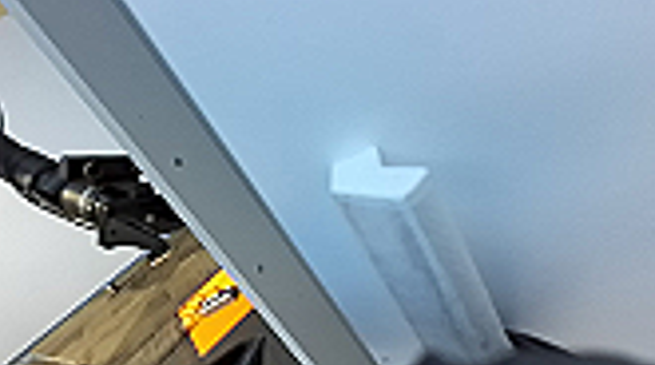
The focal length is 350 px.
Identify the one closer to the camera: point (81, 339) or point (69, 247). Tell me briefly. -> Point (69, 247) is closer.
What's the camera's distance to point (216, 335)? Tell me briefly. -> Estimated at 179 cm.
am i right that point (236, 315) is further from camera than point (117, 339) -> No
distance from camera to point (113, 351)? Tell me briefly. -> Its depth is about 212 cm.
